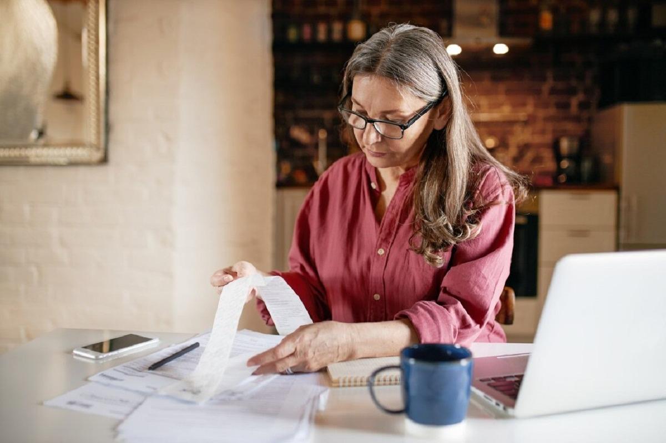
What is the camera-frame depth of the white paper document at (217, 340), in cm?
91.7
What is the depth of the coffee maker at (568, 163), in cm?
402.3
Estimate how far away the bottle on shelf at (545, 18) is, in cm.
411.7
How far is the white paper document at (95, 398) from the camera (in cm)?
83.1
